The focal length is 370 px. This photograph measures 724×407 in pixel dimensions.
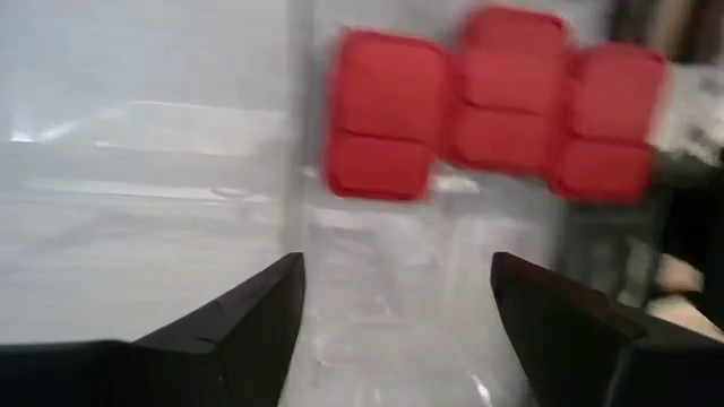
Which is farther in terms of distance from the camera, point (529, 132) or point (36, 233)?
point (36, 233)

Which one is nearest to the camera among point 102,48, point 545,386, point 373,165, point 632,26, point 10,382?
point 10,382

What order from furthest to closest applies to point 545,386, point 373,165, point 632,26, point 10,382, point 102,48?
point 632,26
point 102,48
point 373,165
point 545,386
point 10,382

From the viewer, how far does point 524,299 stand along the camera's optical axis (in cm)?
8.7

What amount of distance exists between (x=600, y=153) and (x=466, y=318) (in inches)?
5.95

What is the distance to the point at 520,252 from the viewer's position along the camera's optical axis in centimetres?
25.7

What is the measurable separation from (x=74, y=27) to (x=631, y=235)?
0.33 metres

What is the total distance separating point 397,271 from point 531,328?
167 mm

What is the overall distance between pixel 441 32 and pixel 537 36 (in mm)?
85

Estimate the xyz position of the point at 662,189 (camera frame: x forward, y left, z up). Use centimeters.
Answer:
(18.7, -15.2, 0.8)

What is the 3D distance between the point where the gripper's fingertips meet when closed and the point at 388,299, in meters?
0.15

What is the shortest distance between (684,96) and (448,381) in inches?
9.72

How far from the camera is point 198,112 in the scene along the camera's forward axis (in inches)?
8.50

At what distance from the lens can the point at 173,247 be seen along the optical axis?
0.23 meters

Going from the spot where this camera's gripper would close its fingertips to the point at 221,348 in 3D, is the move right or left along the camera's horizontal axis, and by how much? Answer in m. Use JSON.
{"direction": "left", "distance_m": 0.034}

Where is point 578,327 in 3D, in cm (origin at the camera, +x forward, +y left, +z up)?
(6.9, -4.0, -2.3)

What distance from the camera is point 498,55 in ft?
0.48

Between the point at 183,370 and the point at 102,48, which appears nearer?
the point at 183,370

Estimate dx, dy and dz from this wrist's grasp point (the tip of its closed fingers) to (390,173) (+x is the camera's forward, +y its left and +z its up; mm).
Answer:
(42, 1, 31)

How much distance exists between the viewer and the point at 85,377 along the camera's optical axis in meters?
0.04

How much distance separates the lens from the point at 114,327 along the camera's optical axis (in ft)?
0.78

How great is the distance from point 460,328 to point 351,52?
0.21 meters

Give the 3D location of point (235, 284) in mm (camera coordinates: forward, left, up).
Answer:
(241, 86, -52)

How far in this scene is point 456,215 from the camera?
24.6 centimetres

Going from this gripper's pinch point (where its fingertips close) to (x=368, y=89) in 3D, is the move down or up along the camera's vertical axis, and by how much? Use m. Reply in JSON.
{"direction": "up", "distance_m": 0.063}

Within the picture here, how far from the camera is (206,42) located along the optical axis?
0.21m

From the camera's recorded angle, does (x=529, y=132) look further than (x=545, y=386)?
Yes
